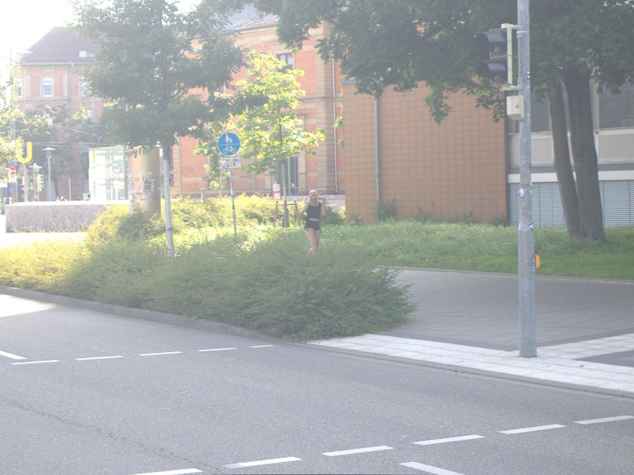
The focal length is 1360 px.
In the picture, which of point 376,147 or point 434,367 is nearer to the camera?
point 434,367

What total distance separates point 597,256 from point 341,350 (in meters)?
10.4

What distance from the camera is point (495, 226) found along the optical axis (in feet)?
111

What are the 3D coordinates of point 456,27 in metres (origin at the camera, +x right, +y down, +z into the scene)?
(2.64, -3.97, 25.78)

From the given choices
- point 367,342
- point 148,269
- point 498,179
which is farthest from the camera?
point 498,179

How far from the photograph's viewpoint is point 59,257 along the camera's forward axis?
24.2m

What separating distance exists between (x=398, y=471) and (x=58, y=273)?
16442 millimetres

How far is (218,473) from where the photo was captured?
7974mm

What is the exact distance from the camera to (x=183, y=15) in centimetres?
2053

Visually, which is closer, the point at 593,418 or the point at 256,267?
the point at 593,418

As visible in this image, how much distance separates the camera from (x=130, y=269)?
21.3 metres

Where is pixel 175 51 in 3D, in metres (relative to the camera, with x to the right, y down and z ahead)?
(-2.09, -2.74, 20.11)

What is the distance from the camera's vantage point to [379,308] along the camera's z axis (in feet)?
52.6

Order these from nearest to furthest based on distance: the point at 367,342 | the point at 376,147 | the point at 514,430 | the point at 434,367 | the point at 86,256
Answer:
the point at 514,430, the point at 434,367, the point at 367,342, the point at 86,256, the point at 376,147

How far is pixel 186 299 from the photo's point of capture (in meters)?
18.0

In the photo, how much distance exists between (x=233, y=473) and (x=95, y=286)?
551 inches

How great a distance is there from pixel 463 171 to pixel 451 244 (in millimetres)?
12871

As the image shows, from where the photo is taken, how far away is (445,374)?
41.9 feet

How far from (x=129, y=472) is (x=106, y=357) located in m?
6.45

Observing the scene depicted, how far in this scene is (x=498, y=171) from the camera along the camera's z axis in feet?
131

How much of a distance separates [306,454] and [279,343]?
23.3 feet

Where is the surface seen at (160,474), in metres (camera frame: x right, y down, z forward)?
(-0.92, 1.39, 7.99)

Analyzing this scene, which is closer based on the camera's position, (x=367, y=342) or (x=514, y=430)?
(x=514, y=430)
